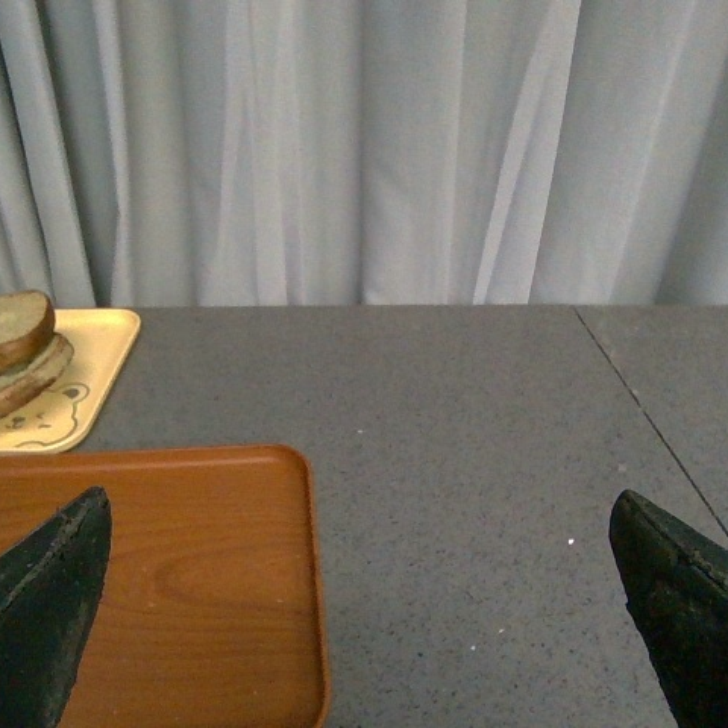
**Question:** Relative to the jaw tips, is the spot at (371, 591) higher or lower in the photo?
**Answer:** lower

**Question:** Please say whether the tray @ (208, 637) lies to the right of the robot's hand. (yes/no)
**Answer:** no

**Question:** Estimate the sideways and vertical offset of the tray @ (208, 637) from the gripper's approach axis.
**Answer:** 6.7 cm to the left and 23.3 cm down

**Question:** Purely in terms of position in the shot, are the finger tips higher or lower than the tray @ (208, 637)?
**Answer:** higher

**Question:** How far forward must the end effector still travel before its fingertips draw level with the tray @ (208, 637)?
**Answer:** 14.4 cm

